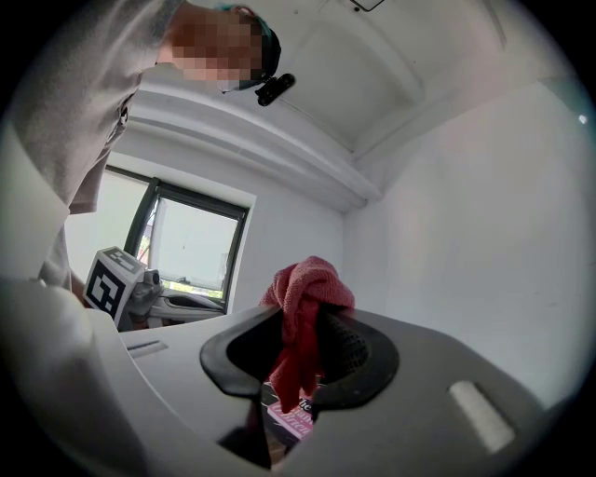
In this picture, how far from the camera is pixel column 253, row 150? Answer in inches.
35.0 in
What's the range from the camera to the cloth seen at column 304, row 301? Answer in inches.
3.8 in
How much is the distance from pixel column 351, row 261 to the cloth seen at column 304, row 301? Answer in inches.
56.4 in
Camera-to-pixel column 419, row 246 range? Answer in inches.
32.5 in
